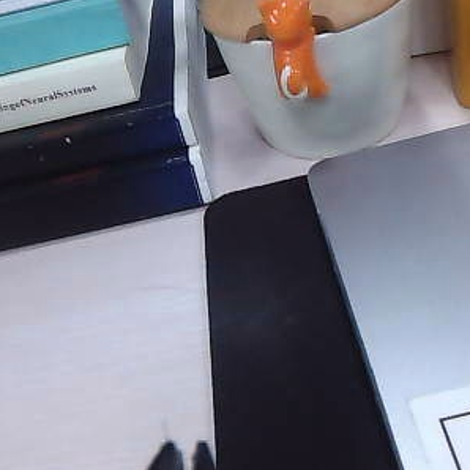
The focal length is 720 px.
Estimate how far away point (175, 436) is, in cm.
25.1
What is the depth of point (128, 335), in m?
0.295
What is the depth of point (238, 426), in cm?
24.5
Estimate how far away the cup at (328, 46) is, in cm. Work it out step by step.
Real size ≈ 8.7 cm
Edge pixels: (232, 74), (410, 24)
Apparent size = √((410 - 232)² + (74 - 24)²) = 185 px
Depth = focal length · real size / apparent size = 720 · 8.7 / 185 = 33.9 cm
